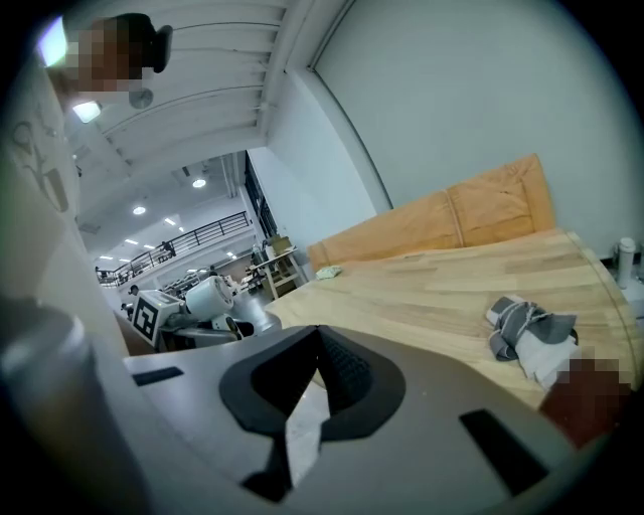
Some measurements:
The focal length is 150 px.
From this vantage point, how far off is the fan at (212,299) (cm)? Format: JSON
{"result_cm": 19}

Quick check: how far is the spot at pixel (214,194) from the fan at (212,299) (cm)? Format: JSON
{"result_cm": 663}

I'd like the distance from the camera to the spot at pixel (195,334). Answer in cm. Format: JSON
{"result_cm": 16}

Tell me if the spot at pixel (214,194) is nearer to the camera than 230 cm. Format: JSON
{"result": false}

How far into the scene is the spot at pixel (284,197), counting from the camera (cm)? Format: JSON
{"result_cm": 213}

